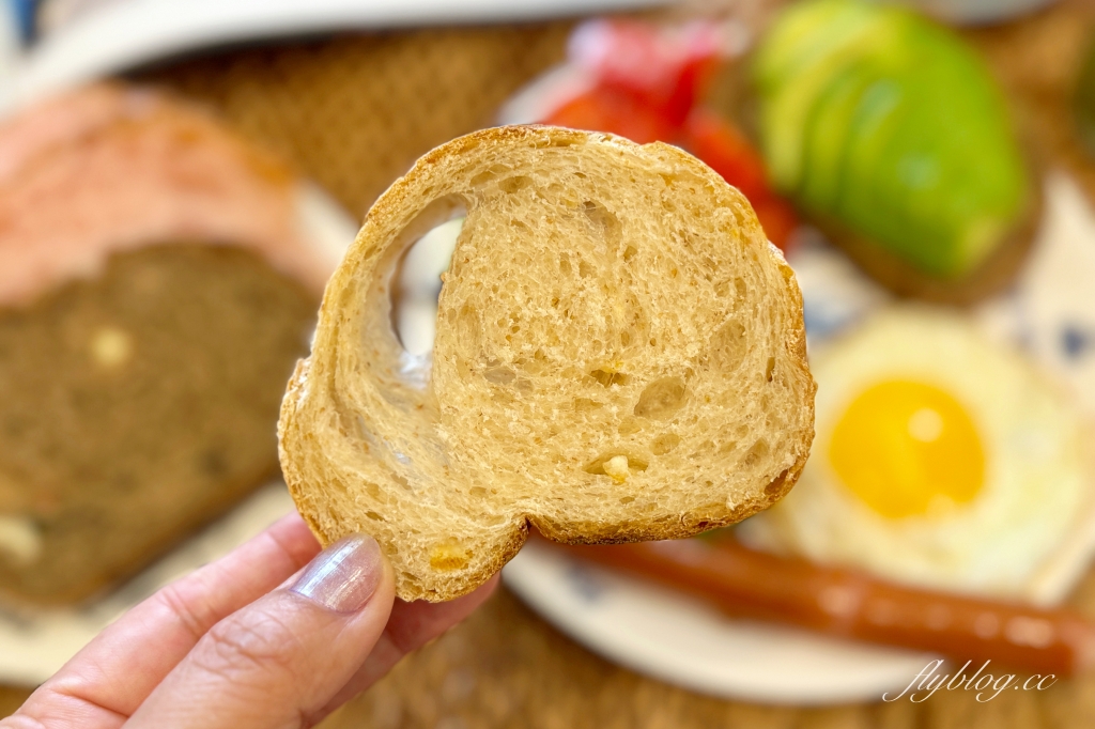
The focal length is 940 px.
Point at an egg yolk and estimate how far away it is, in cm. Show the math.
Location: (908, 450)
Endpoints: (833, 429), (984, 470)
Size in pixels = √((984 - 833)² + (470 - 429)²) = 156 px
Actual size ≈ 4.4 cm
Depth = focal length · actual size / size in pixels = 940 · 4.4 / 156 = 26.5 cm
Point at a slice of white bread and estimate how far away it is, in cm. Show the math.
Location: (554, 363)
Endpoints: (282, 460), (790, 272)
Size in pixels = √((790 - 282)² + (460 - 272)²) = 542 px
Actual size ≈ 9.3 cm
Depth = focal length · actual size / size in pixels = 940 · 9.3 / 542 = 16.1 cm
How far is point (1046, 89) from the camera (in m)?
0.30
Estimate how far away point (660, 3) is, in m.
0.31
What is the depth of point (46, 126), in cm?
24.6
